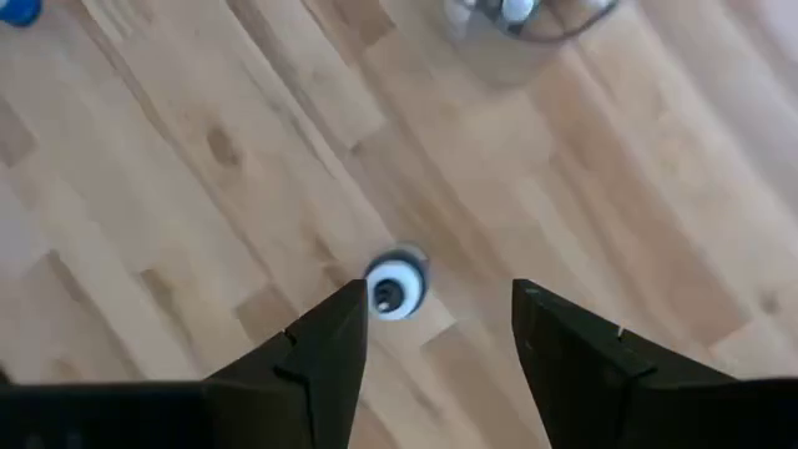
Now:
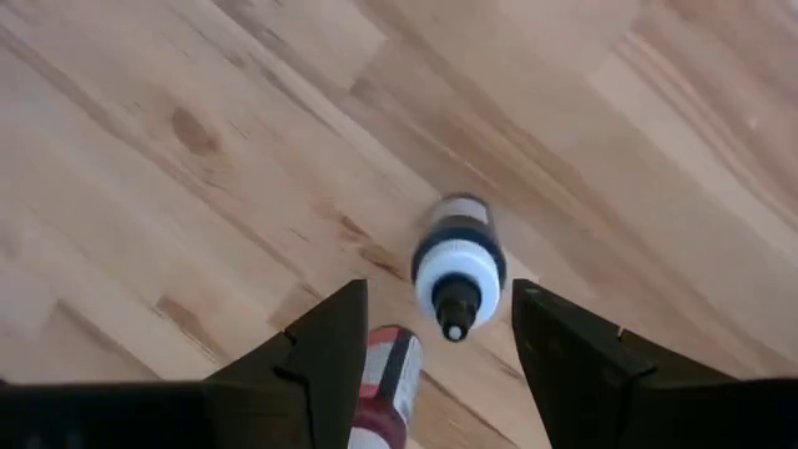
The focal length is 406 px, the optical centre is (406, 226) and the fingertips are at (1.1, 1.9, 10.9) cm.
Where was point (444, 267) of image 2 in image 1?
[389, 280]
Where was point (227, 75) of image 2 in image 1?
[264, 114]
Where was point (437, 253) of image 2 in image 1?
[385, 273]
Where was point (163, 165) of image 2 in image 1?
[191, 165]
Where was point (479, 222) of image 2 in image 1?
[419, 263]
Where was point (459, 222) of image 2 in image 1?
[405, 257]
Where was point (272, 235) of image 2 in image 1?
[259, 241]
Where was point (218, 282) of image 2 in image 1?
[201, 268]
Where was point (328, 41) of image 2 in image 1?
[345, 113]
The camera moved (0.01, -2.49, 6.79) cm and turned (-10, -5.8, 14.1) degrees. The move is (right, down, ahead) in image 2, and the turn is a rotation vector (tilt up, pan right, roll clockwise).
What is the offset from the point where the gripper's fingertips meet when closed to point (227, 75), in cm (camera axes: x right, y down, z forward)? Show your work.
In image 1: (264, 114)
Lens distortion: small
Corrected for the turn = (264, 114) rotated by (10, 5.8, -14.1) degrees = (270, 74)
Disparity in x = 270 - 227 = 43 px
Pixels from centre = 270 - 406 = -136 px
Depth = (focal length * move right - pixels from centre * move ahead) / disparity = (406 * 0.01 - (-136) * 6.79) / 43 = (4.06 - (-923.44)) / 43 = 927.5 / 43 = 21.6 cm
Right of the camera = (x - centre x) * depth / focal length = (227 - 406) * 21.6 / 406 = -9.5 cm
Down from the camera = (y - centre y) * depth / focal length = (75 - 226) * 21.6 / 406 = -8.0 cm
Offset = (right, down, depth) - fingertips = (-9.5, -8.0, 21.6) - (1.1, 1.9, 10.9) = (-10.6, -9.9, 10.7) cm
Would the fingertips close on that exact spot? no
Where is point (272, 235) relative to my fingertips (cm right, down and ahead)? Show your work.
In image 1: (259, 241)
Lens distortion: small
Corrected for the turn = (259, 241) rotated by (10, 5.8, -14.1) degrees = (303, 201)
Disparity in y = 201 - 235 = -34 px
Pixels from centre = 201 - 226 = -25 px
Depth = (focal length * move down - pixels from centre * move ahead) / disparity = (406 * (-2.49) - (-25) * 6.79) / (-34) = (-1010.94 - (-169.75)) / (-34) = -841.19 / (-34) = 24.7 cm
Right of the camera = (x - centre x) * depth / focal length = (272 - 406) * 24.7 / 406 = -8.2 cm
Down from the camera = (y - centre y) * depth / focal length = (235 - 226) * 24.7 / 406 = 0.5 cm
Offset = (right, down, depth) - fingertips = (-8.2, 0.5, 24.7) - (1.1, 1.9, 10.9) = (-9.3, -1.4, 13.8) cm
Would the fingertips close on that exact spot? no
